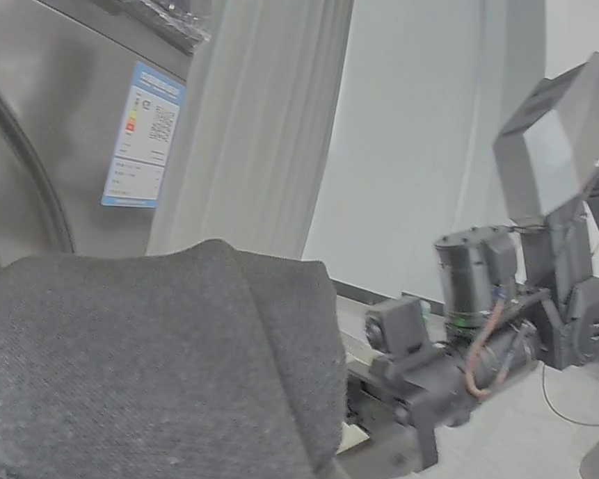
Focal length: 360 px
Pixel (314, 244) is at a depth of 260.9 cm.
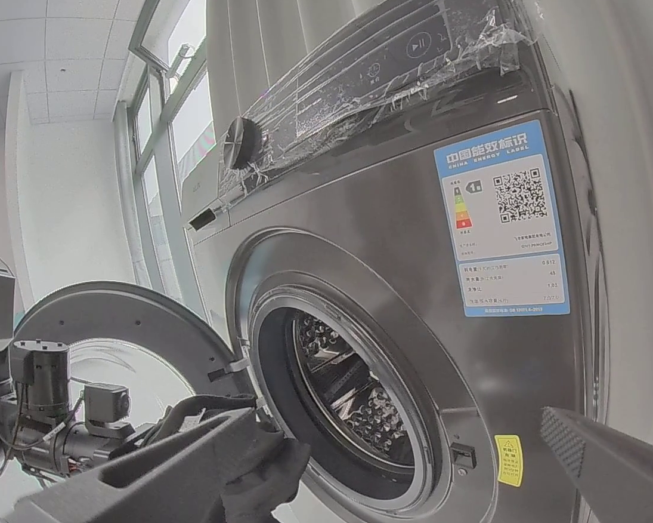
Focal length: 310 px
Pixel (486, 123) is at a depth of 14.8 cm.
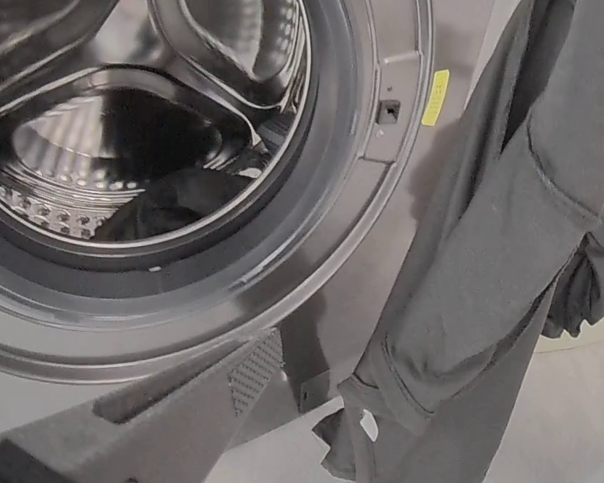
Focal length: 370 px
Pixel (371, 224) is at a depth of 37.4 cm.
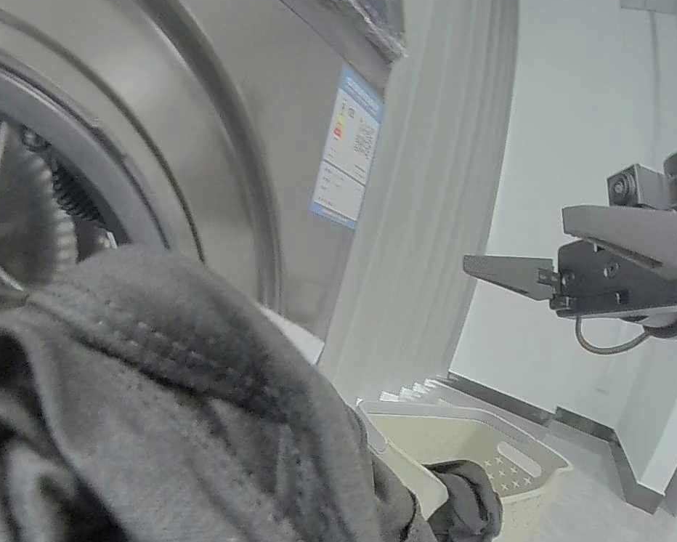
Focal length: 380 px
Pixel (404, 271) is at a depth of 146.8 cm.
